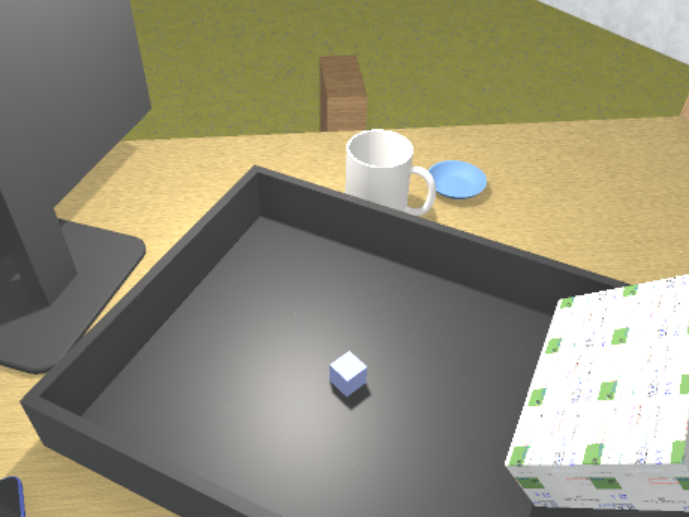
**Question:** Depth-wise, the mug at (384, 179) or the cube at (348, 373): which comes first? Answer in a sentence.
**Answer:** Of the cube at (348, 373) and the mug at (384, 179), the one nearer the lens is the cube.

**Question:** what depth is the box at (626, 400) at
I need it in cm. Answer in a sentence.
**Answer:** The range from the camera to the box at (626, 400) is 56.1 centimetres.

**Question:** Need to know if the point at (441, 146) is further from the camera than the point at (241, 442). Reply YES or NO.
**Answer:** YES.

**Question:** What's the range from the camera to the point at (403, 366) (cm)? Answer in a sentence.
**Answer:** From the viewpoint of this photo, the point at (403, 366) is 71.7 centimetres away.

